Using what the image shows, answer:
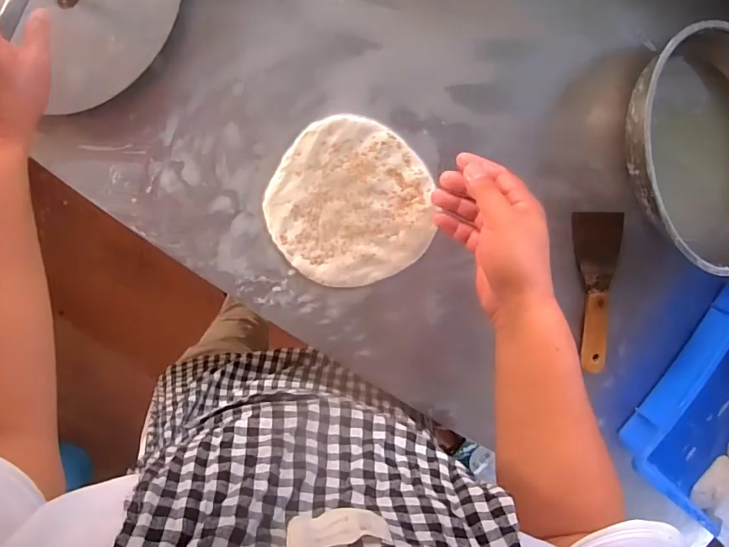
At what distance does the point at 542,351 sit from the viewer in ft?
1.246

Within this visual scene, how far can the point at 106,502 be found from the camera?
23.8 centimetres

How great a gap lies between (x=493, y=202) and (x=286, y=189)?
0.206 m

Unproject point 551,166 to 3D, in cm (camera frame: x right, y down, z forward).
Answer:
(20.8, -11.6, 54.0)

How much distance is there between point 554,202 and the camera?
0.549m

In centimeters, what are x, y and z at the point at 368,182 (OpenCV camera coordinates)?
(0.4, -8.9, 50.8)

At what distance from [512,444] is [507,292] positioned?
124 mm

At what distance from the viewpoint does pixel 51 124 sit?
462 mm

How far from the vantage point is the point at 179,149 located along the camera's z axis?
0.487 meters

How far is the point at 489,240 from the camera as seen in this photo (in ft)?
1.319

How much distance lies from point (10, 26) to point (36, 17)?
0.047 m

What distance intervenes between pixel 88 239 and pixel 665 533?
1.492m

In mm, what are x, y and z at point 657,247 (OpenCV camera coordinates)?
(368, -29, 576)

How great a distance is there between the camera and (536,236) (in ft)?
1.332

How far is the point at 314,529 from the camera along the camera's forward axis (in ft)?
0.761

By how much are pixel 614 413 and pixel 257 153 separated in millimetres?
559

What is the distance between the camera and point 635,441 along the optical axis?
0.582 m
